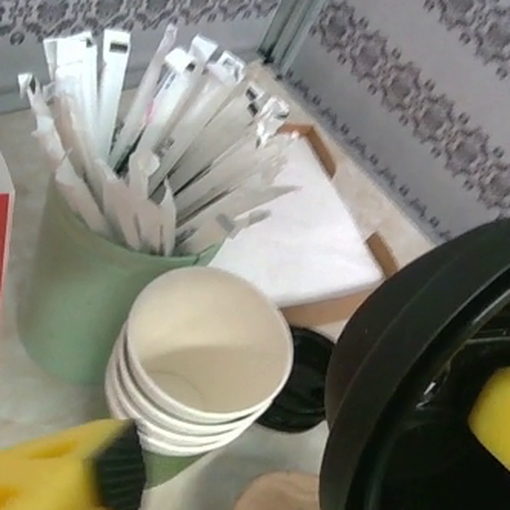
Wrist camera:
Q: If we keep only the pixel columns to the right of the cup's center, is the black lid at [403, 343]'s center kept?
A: yes
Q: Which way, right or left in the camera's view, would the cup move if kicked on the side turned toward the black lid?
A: left
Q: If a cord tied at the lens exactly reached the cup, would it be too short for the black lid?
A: no
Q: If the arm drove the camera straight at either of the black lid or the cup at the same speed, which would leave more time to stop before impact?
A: the cup
